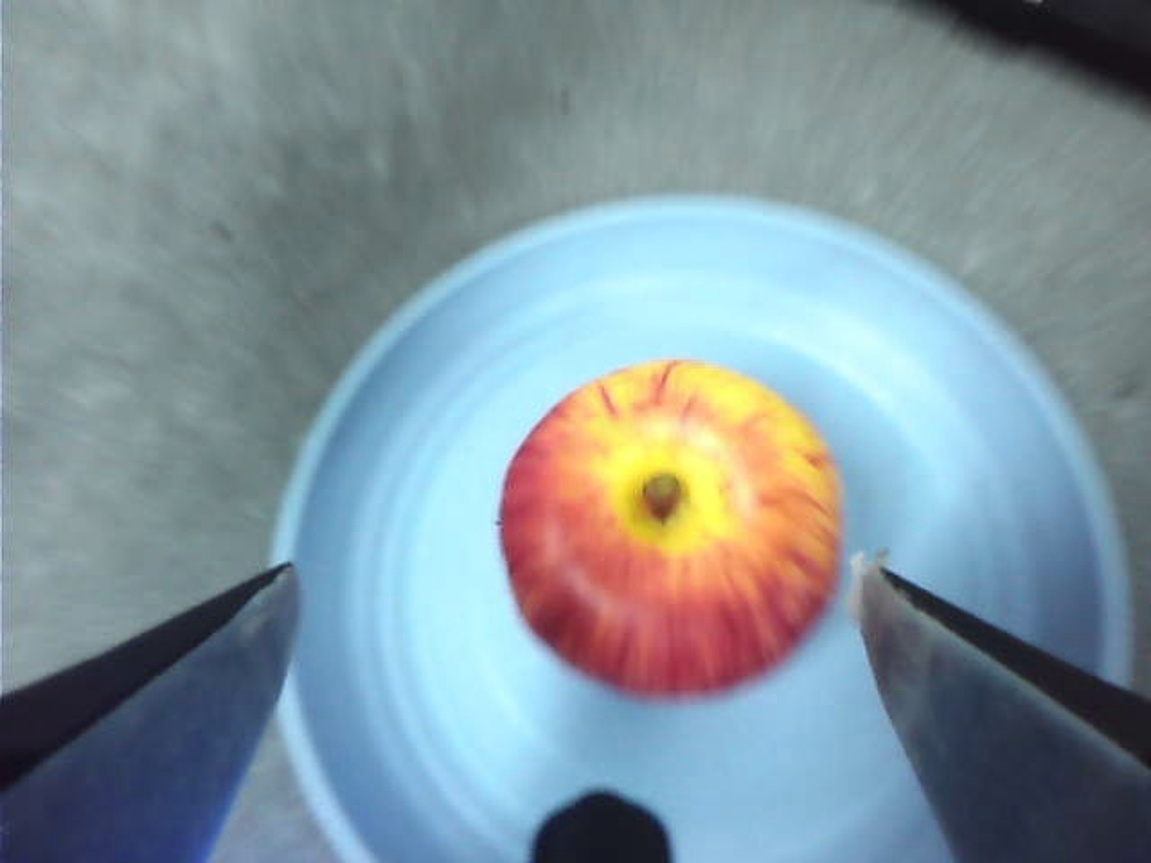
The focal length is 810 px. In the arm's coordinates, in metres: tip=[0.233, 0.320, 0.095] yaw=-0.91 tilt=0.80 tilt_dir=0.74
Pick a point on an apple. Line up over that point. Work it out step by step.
Apple: pixel (669, 522)
Where the gripper would land: (589, 585)
Offset right in the image ≈ 0.014 m
Offset up in the image ≈ 0.010 m
Image right, in the arm's axes = (cos(yaw), sin(yaw)) = (cos(-0.91), sin(-0.91)) = (0.614, -0.790)
Image up, in the arm's axes = (-sin(yaw), cos(yaw)) = (0.790, 0.614)
Move = offset right × image right + offset up × image up = 0.014 × (0.614, -0.790) + 0.010 × (0.790, 0.614) = (0.016, -0.005) m
Target = tip + move = (0.233, 0.320) + (0.016, -0.005) = (0.249, 0.315) m
Distance to move = √(0.016² + (-0.005)²) = 0.017 m
Lined up already (within 0.02 m)? 0.017 < 0.02, so yes
